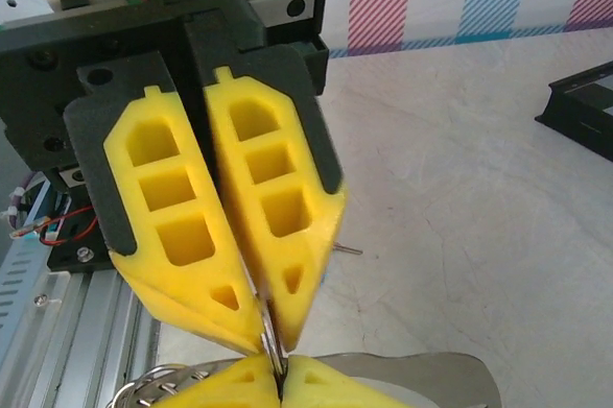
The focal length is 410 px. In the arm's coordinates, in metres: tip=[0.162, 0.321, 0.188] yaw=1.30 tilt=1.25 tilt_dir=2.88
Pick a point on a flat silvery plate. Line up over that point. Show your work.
Flat silvery plate: pixel (435, 376)
Where the gripper would land: (280, 380)
Error right in the picture ≈ 0.095 m
Error up in the picture ≈ 0.083 m
Picture right, in the arm's axes = (cos(yaw), sin(yaw)) = (cos(1.30), sin(1.30)) = (0.267, 0.964)
Picture up, in the arm's axes = (-sin(yaw), cos(yaw)) = (-0.964, 0.267)
Move = error right × picture right + error up × picture up = 0.095 × (0.267, 0.964) + 0.083 × (-0.964, 0.267) = (-0.055, 0.114) m
Target = tip + move = (0.162, 0.321) + (-0.055, 0.114) = (0.107, 0.435) m
Length of the move = √((-0.055)² + 0.114²) = 0.127 m
Already lined up (within 0.02 m)? 0.127 ≥ 0.02, so no
